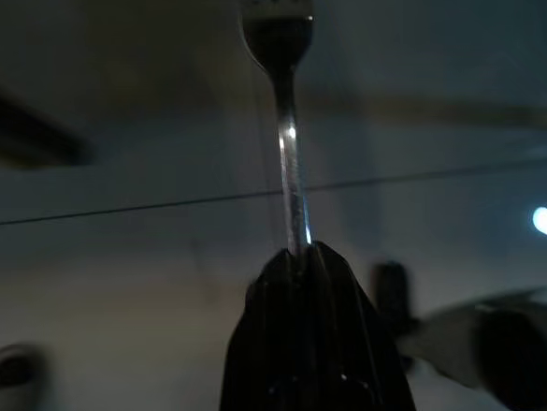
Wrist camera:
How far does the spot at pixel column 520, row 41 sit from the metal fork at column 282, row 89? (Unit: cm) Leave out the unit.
88.9
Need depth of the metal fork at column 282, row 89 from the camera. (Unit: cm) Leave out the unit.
12.3
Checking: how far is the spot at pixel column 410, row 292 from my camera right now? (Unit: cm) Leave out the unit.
65.2
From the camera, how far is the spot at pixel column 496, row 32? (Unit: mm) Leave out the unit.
785
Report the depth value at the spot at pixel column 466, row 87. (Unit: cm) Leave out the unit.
76.7
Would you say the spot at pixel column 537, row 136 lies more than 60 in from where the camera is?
No
